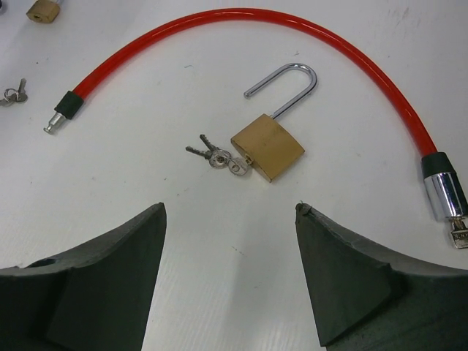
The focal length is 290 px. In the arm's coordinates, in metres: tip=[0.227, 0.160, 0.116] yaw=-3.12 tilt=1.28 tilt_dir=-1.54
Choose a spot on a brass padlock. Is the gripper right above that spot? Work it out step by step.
Brass padlock: at (46, 16)
Spot straight below the gripper: (235, 243)
Offset right in the picture: about -0.225 m
Offset up in the picture: about 0.267 m
Picture right, in the arm's axes = (cos(yaw), sin(yaw)) = (cos(-3.12), sin(-3.12)) = (-1.000, -0.022)
Picture up, in the arm's axes = (-sin(yaw), cos(yaw)) = (0.022, -1.000)
Move = offset right * picture right + offset up * picture up = -0.225 * (-1.000, -0.022) + 0.267 * (0.022, -1.000) = (0.231, -0.262) m
Target = tip + move = (0.227, 0.160) + (0.231, -0.262) = (0.458, -0.102) m
Length of the move = sqrt(0.231^2 + (-0.262)^2) = 0.349 m
Lined up (within 0.02 m)? 0.349 >= 0.02, so no
